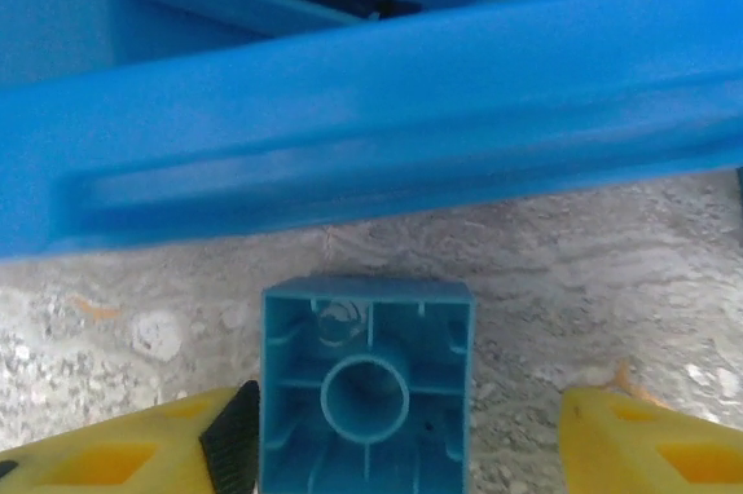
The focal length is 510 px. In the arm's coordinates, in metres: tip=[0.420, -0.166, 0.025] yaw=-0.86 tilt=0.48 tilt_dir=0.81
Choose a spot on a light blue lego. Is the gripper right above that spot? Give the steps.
Light blue lego: at (383, 450)
Where the gripper would land: (406, 416)
Error right in the image ≈ -0.003 m
Error up in the image ≈ -0.002 m
Image right, in the arm's axes = (cos(yaw), sin(yaw)) = (cos(-0.86), sin(-0.86)) = (0.652, -0.758)
Image up, in the arm's axes = (-sin(yaw), cos(yaw)) = (0.758, 0.652)
Move = error right × image right + error up × image up = -0.003 × (0.652, -0.758) + (-0.002) × (0.758, 0.652) = (-0.003, 0.001) m
Target = tip + move = (0.420, -0.166) + (-0.003, 0.001) = (0.417, -0.165) m
Distance to move = √((-0.003)² + 0.001²) = 0.003 m
Lined up (within 0.02 m)? 0.003 < 0.02, so yes
